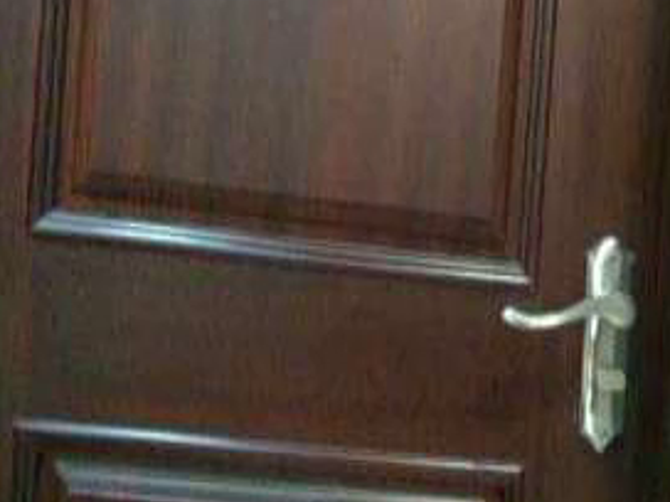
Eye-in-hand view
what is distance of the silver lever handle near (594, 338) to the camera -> Somewhere near 0.678 metres.
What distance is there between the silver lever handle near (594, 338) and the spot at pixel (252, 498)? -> Roughly 0.319 metres.
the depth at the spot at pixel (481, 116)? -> 0.703 metres from the camera.
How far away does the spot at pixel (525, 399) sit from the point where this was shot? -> Somewhere near 0.697 metres.
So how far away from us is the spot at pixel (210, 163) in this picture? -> Approximately 0.719 metres.
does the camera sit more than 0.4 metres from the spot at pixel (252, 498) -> Yep.
